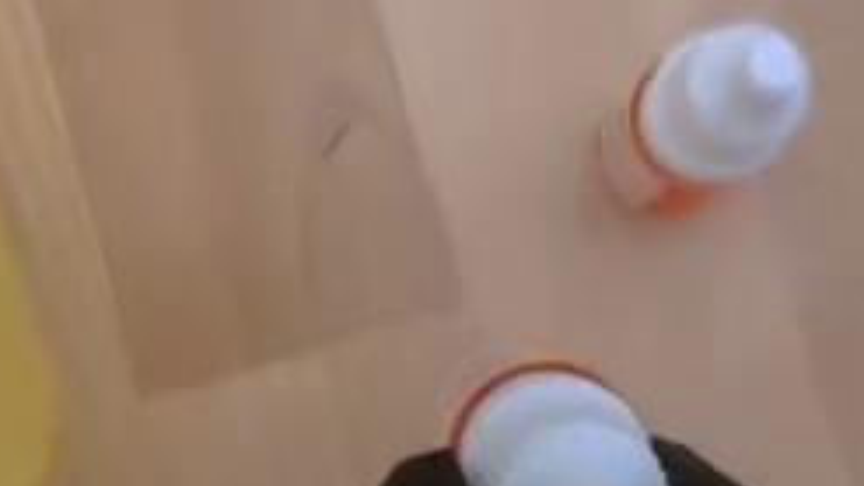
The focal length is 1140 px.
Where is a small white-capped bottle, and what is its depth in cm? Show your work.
Location: (718, 110)
Endpoints: (653, 67), (757, 171)
Span in pixels = sqrt((757 - 653)**2 + (171 - 67)**2) = 147 px
Real span ~ 1.7 cm
Depth = focal length * real span / span in pixels = 1140 * 1.7 / 147 = 13.2 cm
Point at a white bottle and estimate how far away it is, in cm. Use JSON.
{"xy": [554, 445], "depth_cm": 8.9}
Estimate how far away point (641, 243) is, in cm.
16.3
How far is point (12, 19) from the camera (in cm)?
16.1
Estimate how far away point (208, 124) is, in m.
0.161
